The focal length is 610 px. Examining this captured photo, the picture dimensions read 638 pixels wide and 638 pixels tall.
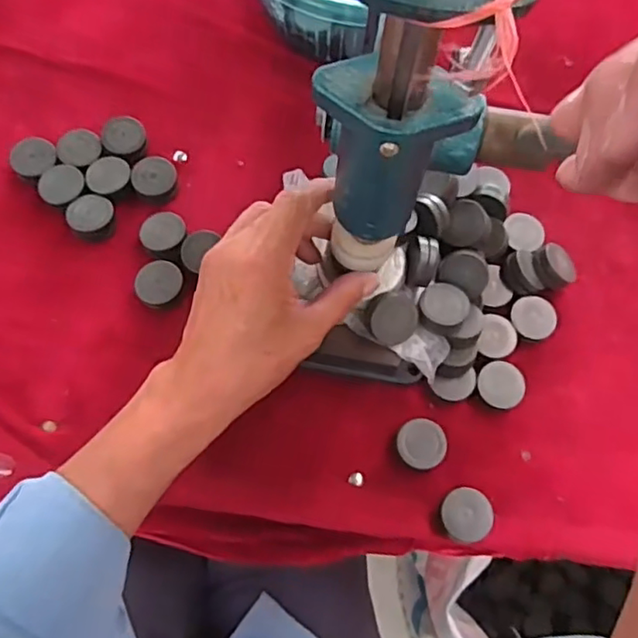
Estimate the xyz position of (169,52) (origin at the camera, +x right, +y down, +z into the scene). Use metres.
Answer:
(-0.128, -0.227, 0.518)

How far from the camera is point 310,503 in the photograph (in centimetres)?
40.6

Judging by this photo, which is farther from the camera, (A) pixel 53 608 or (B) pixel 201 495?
(B) pixel 201 495

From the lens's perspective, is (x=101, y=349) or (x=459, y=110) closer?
(x=459, y=110)

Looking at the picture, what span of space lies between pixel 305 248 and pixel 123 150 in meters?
0.180

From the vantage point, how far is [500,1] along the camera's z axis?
19.3 centimetres

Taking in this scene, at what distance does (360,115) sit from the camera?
0.250 m

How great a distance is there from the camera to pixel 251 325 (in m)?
0.327

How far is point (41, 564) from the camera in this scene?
306 millimetres

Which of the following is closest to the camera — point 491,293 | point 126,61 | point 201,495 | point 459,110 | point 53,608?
point 459,110

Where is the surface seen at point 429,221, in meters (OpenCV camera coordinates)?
(0.073, -0.064, 0.403)

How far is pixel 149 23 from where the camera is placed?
52.6 cm

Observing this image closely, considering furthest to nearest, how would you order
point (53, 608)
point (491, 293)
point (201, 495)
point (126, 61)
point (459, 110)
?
point (126, 61)
point (491, 293)
point (201, 495)
point (53, 608)
point (459, 110)

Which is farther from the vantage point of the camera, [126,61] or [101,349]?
[126,61]

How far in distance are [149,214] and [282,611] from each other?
0.314 metres

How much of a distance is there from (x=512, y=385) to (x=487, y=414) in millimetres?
26

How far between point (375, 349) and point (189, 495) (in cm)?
15.3

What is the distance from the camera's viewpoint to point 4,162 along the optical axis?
46.5 centimetres

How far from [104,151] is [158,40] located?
12.7 cm

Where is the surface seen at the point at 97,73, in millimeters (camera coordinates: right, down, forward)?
(-184, -205, 506)

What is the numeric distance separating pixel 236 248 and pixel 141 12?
0.325m

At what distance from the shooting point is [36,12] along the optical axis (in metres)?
0.517

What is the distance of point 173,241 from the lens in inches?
17.27
